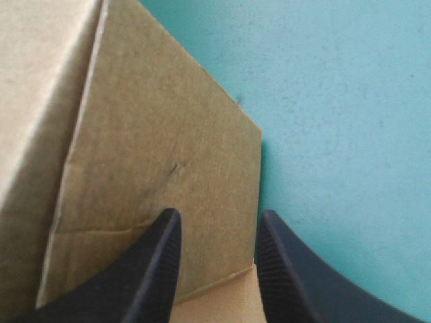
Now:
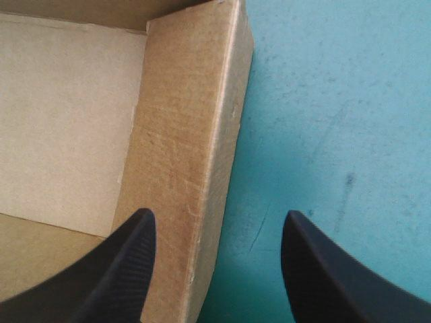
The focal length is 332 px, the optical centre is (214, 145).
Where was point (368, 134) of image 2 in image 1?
[243, 63]
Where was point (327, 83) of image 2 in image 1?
[206, 38]
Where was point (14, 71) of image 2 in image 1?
out of view
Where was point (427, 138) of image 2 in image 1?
[288, 51]
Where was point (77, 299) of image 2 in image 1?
on the gripper
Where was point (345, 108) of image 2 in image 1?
[223, 50]
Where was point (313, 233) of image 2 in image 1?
on the gripper
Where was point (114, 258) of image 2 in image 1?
on the gripper
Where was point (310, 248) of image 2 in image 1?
on the gripper
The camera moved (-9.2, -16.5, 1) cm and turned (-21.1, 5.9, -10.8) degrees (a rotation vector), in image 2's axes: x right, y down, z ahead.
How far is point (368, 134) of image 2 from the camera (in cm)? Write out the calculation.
Same point in image 1: (243, 63)
Lens distortion: small
Corrected for the turn = (243, 63) rotated by (21.1, -5.9, 10.8) degrees = (241, -80)
Shift in y = -80 - 134 = -214 px
Pixels from centre = -80 - 145 = -225 px
Depth = (focal length * move down - pixels from centre * move ahead) / shift = (332 * (-16.5) - (-225) * 1) / (-214) = (-5478 - (-225)) / (-214) = -5253 / (-214) = 24.5 cm
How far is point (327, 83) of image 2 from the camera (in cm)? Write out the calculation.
Same point in image 1: (206, 38)
Lens distortion: small
Corrected for the turn = (206, 38) rotated by (21.1, -5.9, 10.8) degrees = (204, -127)
Shift in y = -127 - 83 = -210 px
Pixels from centre = -127 - 145 = -272 px
Depth = (focal length * move down - pixels from centre * move ahead) / shift = (332 * (-16.5) - (-272) * 1) / (-210) = (-5478 - (-272)) / (-210) = -5206 / (-210) = 24.8 cm
